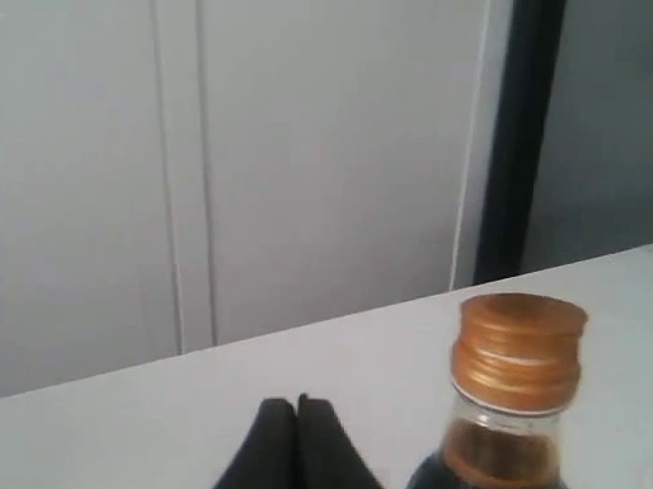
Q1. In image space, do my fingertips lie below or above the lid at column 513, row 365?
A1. below

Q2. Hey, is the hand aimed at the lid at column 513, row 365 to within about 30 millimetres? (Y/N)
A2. N

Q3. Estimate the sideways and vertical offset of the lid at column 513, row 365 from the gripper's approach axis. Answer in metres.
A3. right: 0.070, down: 0.024

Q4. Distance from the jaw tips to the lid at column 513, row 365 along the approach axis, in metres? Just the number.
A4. 0.076

